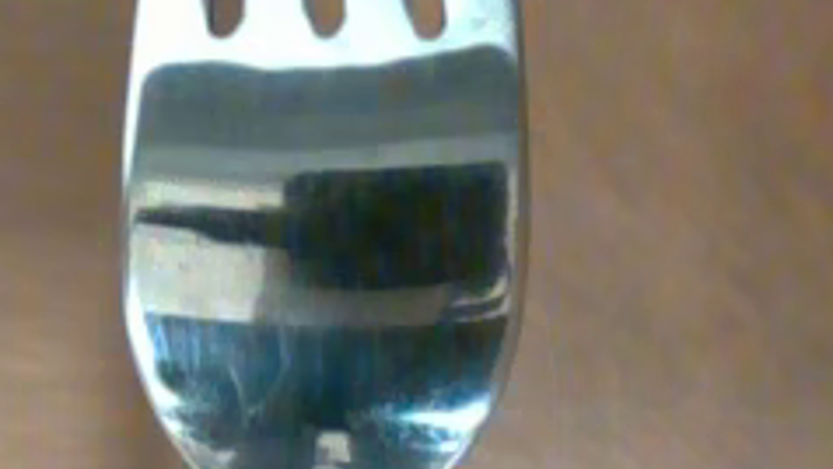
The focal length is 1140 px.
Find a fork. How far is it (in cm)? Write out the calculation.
Pixel: (327, 145)
Opposite edges: (131, 337), (512, 337)
Span in pixels = 512 − 131 = 381 px
Physical span ≈ 2.5 cm
Depth = focal length × physical span / span in pixels = 1140 × 2.5 / 381 = 7.5 cm
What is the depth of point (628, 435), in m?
0.150
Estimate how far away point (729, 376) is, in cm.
15.0
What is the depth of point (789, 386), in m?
0.150
